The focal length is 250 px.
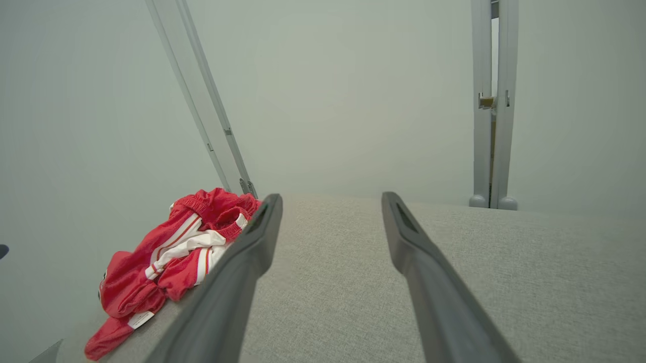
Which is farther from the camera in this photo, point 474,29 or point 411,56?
point 411,56

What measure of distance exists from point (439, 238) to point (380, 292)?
124mm

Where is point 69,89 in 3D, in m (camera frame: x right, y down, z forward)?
(-0.785, -0.280, 0.729)

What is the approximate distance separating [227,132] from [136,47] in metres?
0.448

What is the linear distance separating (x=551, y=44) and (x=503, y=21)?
0.333ft

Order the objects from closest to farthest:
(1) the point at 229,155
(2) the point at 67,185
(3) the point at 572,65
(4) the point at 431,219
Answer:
(4) the point at 431,219
(3) the point at 572,65
(2) the point at 67,185
(1) the point at 229,155

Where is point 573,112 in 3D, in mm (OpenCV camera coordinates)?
(504, -138, 483)

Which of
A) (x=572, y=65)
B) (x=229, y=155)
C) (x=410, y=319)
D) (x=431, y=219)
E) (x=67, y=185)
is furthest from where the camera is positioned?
(x=229, y=155)

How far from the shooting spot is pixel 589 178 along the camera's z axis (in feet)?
1.671

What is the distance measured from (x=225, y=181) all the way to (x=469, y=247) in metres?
1.080

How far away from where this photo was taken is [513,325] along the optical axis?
0.214 meters

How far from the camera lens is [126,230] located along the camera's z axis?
0.862 metres

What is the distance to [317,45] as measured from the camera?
738 millimetres

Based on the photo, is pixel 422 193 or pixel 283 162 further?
pixel 283 162

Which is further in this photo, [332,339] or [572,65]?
[572,65]

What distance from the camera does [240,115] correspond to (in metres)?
1.070

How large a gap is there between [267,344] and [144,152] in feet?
3.040

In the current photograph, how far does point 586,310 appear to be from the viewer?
0.685 ft

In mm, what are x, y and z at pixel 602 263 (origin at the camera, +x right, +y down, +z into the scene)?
(295, 88, 248)

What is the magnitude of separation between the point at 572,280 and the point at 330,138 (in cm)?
69.8

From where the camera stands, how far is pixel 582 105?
471 mm

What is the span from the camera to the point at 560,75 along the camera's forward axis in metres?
0.472

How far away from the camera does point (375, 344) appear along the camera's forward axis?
9.04 inches
